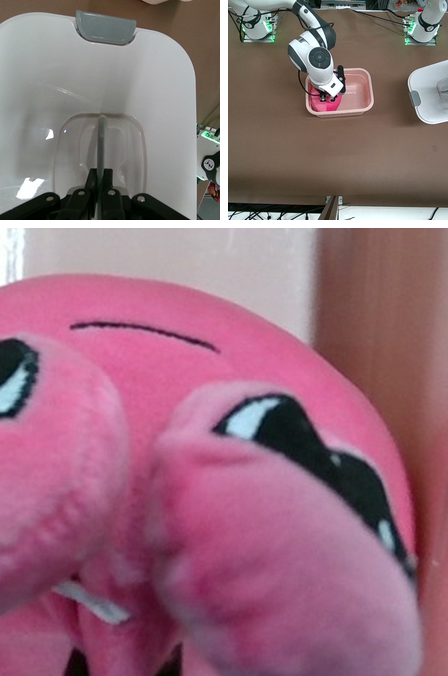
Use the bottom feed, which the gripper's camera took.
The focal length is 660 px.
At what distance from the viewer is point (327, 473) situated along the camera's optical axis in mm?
115

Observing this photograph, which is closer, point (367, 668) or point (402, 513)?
point (367, 668)

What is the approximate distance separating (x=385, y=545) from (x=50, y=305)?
0.305ft

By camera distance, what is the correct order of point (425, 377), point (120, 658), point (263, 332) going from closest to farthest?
point (120, 658) < point (263, 332) < point (425, 377)

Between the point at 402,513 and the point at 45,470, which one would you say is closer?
the point at 45,470

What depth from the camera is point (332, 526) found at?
110 millimetres

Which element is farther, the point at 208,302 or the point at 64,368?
the point at 208,302

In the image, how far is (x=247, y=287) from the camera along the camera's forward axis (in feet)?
0.899

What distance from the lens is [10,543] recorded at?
0.330 ft

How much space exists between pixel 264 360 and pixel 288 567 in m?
0.063

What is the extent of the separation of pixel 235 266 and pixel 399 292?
0.072 m

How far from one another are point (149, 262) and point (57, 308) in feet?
0.423

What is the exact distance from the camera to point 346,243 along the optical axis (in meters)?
0.266

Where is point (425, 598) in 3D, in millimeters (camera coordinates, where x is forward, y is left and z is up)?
(199, -59, -43)

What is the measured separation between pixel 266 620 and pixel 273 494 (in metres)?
0.020

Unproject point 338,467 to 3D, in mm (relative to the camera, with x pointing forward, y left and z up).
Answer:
(120, -20, -3)

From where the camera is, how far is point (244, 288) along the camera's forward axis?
27.4 cm

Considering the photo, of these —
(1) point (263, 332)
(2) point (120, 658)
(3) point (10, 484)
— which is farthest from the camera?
(1) point (263, 332)

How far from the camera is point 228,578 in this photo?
0.356ft

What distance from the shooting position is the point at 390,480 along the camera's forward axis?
17.0 centimetres

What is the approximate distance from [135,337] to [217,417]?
3.9 centimetres

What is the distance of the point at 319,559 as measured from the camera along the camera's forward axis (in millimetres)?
108

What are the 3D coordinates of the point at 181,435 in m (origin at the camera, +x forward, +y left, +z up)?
(0.117, 0.008, 0.003)
